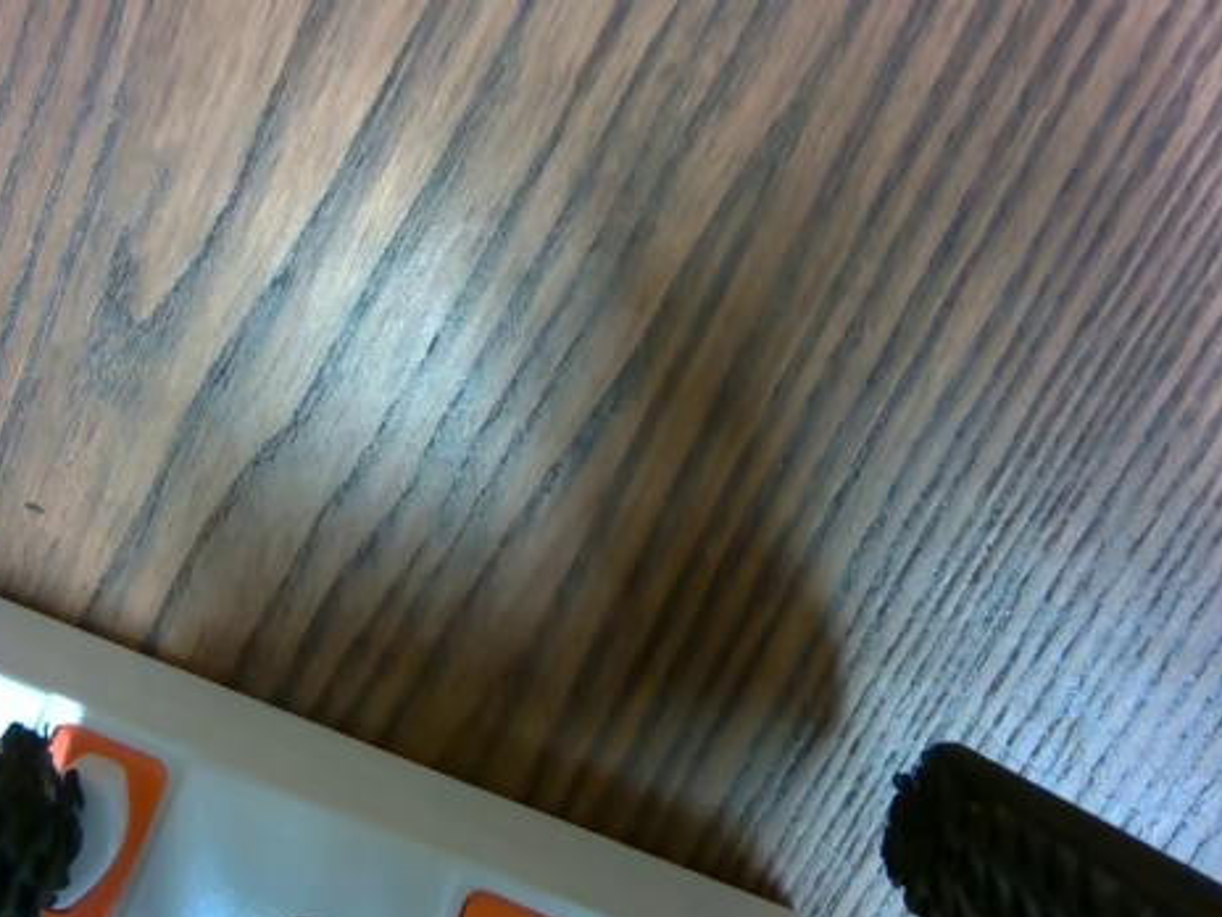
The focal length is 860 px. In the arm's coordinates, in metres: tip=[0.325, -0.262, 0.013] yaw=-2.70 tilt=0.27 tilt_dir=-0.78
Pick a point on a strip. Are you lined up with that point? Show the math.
Strip: pixel (275, 794)
Where the gripper would land: (515, 698)
Error right in the picture ≈ -0.028 m
Error up in the picture ≈ -0.005 m
Picture right, in the arm's axes = (cos(yaw), sin(yaw)) = (cos(-2.70), sin(-2.70)) = (-0.904, -0.427)
Picture up, in the arm's axes = (-sin(yaw), cos(yaw)) = (0.427, -0.904)
Move = error right × picture right + error up × picture up = -0.028 × (-0.904, -0.427) + (-0.005) × (0.427, -0.904) = (0.023, 0.016) m
New position = tip + move = (0.325, -0.262) + (0.023, 0.016) = (0.348, -0.246) m
Distance to move = √(0.023² + 0.016²) = 0.028 m
Lined up (within 0.02 m)? 0.028 ≥ 0.02, so no
